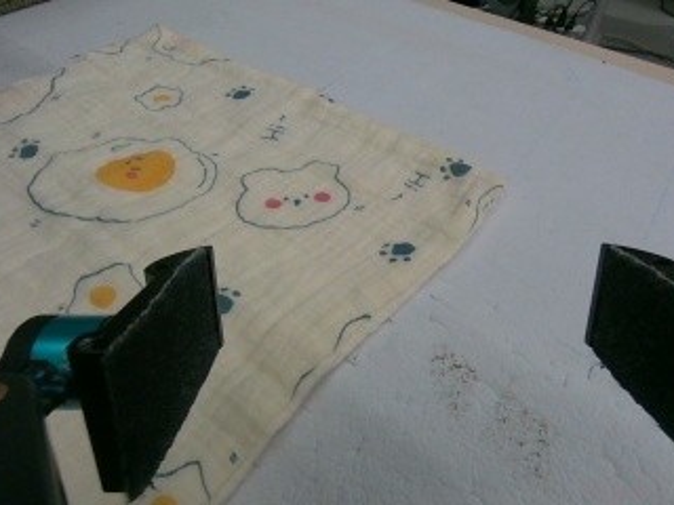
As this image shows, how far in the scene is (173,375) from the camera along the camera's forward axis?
0.082 meters

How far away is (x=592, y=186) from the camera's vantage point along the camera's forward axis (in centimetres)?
23.8

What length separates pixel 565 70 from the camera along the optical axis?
1.051ft

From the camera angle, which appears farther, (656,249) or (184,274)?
(656,249)

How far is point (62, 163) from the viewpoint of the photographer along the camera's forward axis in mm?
248

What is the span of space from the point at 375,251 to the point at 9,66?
29.2 centimetres

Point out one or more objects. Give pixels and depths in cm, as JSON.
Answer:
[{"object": "cloth", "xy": [152, 198], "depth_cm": 23.0}, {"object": "white mat", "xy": [595, 137], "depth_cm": 26.6}]

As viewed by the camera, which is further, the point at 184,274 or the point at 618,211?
the point at 618,211

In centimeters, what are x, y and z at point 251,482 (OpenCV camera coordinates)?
(-2.6, 7.2, 14.4)

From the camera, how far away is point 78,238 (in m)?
0.213

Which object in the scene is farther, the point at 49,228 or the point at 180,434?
the point at 49,228

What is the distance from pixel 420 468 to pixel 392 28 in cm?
33.1

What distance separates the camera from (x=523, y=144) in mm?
261

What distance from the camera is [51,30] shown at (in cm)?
35.5

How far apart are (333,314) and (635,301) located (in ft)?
0.389

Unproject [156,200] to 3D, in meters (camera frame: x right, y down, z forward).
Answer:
(-0.088, -0.025, 0.229)

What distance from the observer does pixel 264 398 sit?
162 millimetres

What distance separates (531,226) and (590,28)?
5.723 feet
